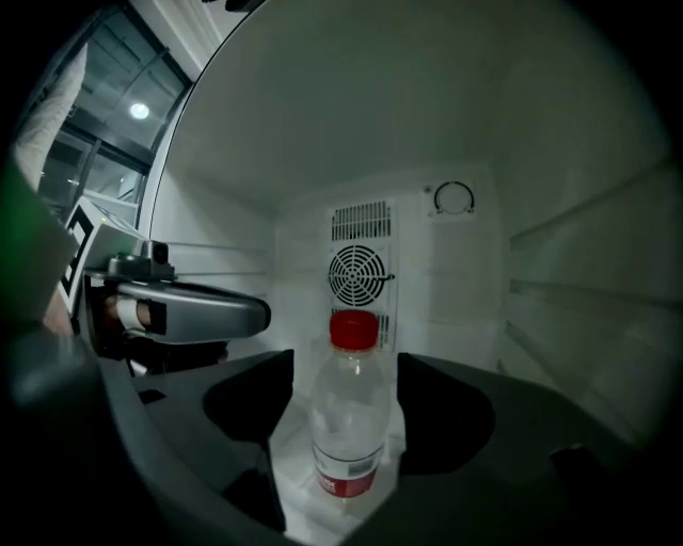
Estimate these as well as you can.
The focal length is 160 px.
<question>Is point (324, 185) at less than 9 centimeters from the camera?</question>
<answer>Nope</answer>
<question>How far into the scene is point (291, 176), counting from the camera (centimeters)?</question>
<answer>Maybe 19.9 centimeters.</answer>
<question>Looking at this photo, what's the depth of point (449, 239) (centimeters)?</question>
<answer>Around 15.4 centimeters.</answer>
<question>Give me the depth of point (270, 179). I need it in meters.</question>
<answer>It's about 0.202 meters away.</answer>
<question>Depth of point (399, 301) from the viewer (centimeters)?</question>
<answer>Maybe 18.1 centimeters.</answer>
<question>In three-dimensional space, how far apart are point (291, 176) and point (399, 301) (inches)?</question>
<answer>They're about 8.7 inches apart.</answer>
